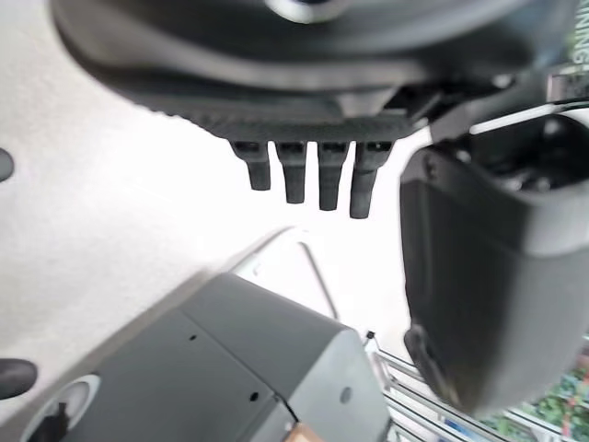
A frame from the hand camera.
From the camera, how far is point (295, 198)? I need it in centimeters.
18.6 centimeters
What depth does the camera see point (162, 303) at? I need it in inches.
24.1 inches
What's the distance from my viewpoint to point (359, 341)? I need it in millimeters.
415 millimeters
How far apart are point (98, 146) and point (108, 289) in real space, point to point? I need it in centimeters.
26.5 centimeters
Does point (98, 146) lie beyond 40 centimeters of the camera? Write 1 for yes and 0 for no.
1
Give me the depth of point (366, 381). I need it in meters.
0.442 meters
